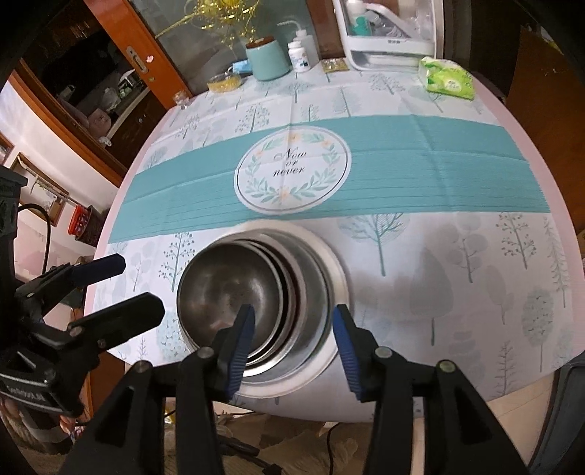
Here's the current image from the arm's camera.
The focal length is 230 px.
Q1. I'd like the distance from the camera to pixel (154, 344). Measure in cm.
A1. 29.3 centimetres

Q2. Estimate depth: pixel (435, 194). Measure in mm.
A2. 266 millimetres

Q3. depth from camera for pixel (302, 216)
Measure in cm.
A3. 30.8 centimetres

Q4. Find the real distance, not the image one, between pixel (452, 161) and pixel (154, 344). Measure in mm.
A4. 575 millimetres

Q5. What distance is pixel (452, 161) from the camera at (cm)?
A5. 27.7 centimetres

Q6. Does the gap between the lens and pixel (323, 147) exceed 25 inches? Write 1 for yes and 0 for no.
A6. 0

